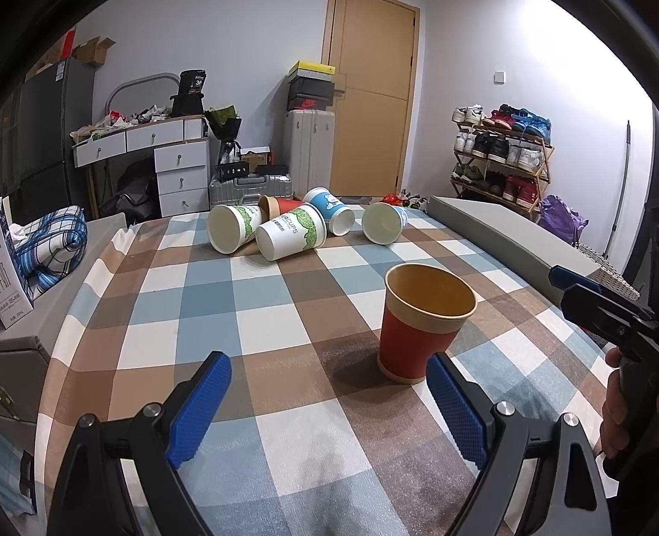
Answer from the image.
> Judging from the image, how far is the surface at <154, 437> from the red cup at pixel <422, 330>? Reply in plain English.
Between the surface at <154, 437> and the red cup at pixel <422, 330>, the distance is 15.9 cm.
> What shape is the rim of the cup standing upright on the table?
Round
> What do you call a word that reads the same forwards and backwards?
A palindrome
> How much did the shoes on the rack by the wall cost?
Can't tell from the photo
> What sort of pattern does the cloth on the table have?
It has a checked pattern of brown, blue and white squares.
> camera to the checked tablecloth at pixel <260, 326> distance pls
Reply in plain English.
Relative to the camera, the checked tablecloth at pixel <260, 326> sits at a depth of 24.8 cm.
